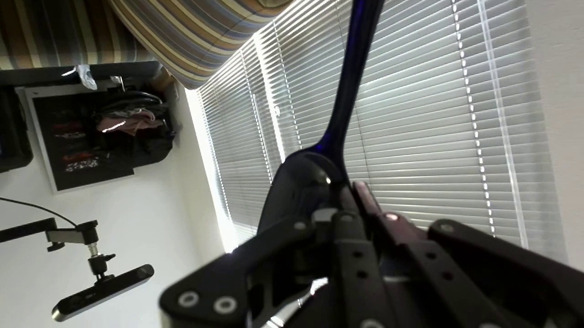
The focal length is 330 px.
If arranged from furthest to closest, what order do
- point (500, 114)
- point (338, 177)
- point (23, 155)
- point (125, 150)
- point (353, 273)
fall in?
1. point (125, 150)
2. point (23, 155)
3. point (500, 114)
4. point (338, 177)
5. point (353, 273)

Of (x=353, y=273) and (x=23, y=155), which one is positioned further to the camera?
(x=23, y=155)

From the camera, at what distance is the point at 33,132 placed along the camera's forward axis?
227.5cm

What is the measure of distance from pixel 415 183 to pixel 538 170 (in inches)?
13.19

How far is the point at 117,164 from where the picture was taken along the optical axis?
97.77 inches

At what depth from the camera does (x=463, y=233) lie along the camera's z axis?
117 mm

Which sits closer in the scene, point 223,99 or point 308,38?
point 308,38

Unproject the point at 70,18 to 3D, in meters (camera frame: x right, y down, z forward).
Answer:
(-0.609, -0.405, 0.922)

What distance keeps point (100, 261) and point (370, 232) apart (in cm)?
62.8

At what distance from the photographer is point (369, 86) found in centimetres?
105.1

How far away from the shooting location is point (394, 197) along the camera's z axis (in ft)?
3.615

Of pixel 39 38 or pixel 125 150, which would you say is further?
pixel 125 150

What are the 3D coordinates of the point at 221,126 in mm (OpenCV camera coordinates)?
(-423, -235, 2028)

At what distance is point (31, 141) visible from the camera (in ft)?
7.443

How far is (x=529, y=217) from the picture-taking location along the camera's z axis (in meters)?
0.766

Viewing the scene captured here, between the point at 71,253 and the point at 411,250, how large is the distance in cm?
280.9

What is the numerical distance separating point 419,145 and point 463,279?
3.091ft

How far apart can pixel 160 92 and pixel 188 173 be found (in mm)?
634

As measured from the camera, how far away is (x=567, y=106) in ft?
2.102

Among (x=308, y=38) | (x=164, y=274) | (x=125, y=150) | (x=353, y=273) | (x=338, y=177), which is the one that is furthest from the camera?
(x=164, y=274)

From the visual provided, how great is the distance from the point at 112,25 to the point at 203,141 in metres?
1.293

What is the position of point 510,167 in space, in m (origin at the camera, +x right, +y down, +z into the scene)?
(0.503, 0.005, 0.770)

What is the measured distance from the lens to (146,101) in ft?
7.680
